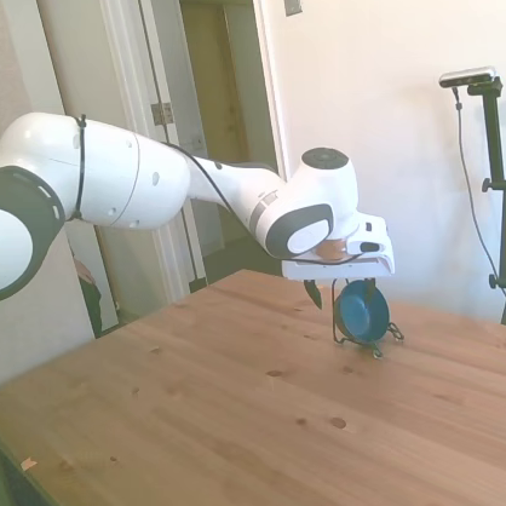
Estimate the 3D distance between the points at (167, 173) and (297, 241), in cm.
22.3
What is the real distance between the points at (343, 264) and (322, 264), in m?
0.036
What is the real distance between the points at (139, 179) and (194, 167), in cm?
16.1
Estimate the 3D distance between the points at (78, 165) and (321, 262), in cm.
45.7
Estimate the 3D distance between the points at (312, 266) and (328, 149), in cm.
22.3
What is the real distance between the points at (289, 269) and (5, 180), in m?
0.510
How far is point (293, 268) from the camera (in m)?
0.833
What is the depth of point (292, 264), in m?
0.827
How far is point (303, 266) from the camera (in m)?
0.829
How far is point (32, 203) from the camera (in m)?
0.392
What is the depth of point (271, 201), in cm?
67.6
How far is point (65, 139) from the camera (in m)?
0.449
